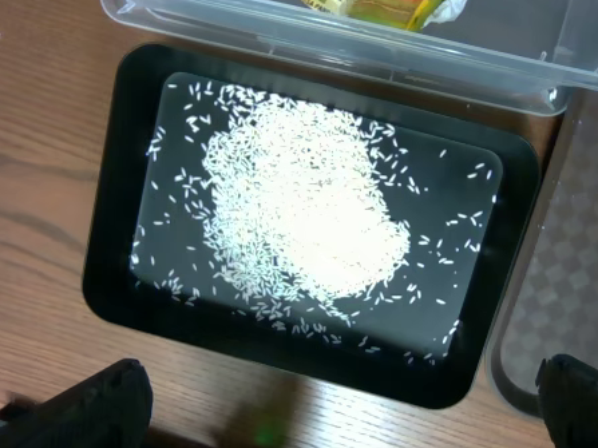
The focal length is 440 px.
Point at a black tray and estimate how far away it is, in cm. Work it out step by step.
Position in the image: (431, 384)
Edge pixels: (101, 173), (506, 280)
Apparent span = sqrt((506 - 101)^2 + (280 - 173)^2) = 419 px
Real span: about 28.3 cm
Depth = focal length * real span / apparent span = 440 * 28.3 / 419 = 29.7 cm
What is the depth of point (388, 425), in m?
0.335
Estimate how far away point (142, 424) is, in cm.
9.4
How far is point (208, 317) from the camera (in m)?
0.328
